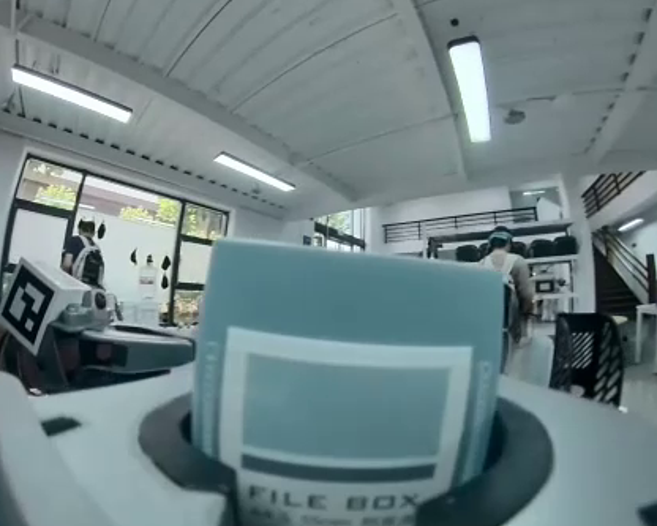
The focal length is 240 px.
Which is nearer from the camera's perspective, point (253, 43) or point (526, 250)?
point (253, 43)

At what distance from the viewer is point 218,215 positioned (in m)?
4.285

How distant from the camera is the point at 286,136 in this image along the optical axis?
259.5 centimetres

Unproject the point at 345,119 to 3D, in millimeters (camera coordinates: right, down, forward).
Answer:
(162, -1519, 2257)

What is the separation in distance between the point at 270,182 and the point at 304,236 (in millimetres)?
2547

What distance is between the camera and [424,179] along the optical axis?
3510mm

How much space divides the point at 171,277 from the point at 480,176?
5147mm

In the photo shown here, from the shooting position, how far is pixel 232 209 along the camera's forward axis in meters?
4.306

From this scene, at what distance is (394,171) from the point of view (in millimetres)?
3316

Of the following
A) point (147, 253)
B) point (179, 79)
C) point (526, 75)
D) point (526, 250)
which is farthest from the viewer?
point (147, 253)

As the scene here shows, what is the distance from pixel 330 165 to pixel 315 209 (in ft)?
4.983

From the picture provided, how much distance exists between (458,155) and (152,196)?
4.474 metres

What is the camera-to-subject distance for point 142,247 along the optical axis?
3225 millimetres

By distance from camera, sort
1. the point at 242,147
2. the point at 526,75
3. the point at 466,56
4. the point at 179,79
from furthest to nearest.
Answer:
the point at 242,147
the point at 179,79
the point at 526,75
the point at 466,56

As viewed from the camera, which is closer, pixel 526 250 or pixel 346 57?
pixel 346 57

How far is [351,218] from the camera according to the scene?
6115mm

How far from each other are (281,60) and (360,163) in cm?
186.9

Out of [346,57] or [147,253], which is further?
[147,253]

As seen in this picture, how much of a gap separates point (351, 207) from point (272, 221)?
5.855ft

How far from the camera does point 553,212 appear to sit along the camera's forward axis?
490.6 cm

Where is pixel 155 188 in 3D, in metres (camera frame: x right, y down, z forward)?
(-2.764, -1.131, 3.247)

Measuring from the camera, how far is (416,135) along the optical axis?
7.873ft

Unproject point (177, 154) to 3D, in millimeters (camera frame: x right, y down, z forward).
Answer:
(-2142, -1492, 2865)
